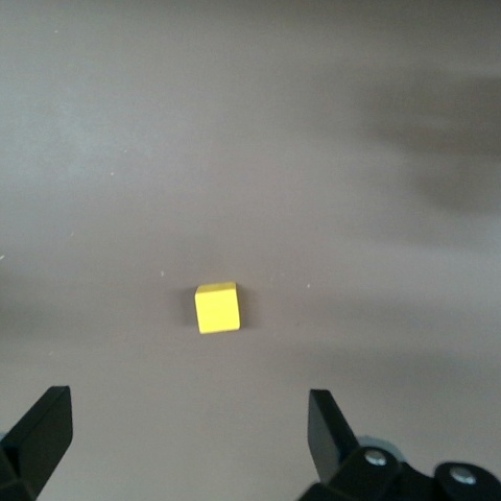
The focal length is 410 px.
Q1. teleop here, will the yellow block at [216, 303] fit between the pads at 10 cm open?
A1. Yes.

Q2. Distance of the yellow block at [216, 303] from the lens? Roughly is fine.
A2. It's roughly 48 cm from the lens.

